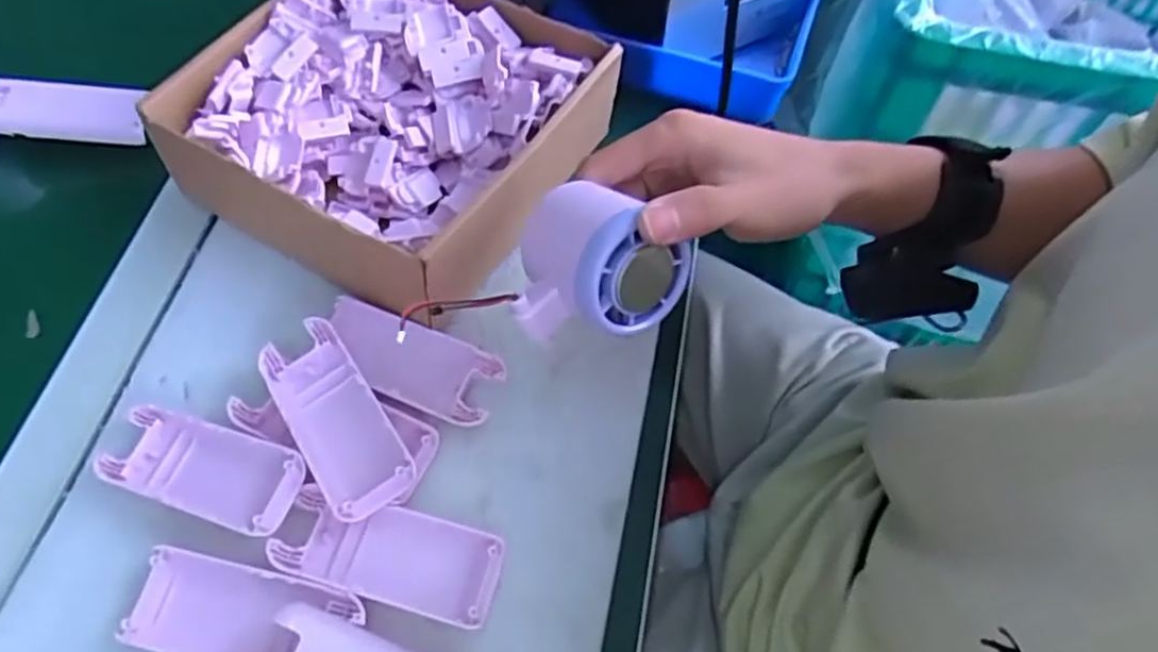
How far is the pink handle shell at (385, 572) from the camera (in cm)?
35.8
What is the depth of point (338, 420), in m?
0.37
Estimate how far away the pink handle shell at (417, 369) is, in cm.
40.6
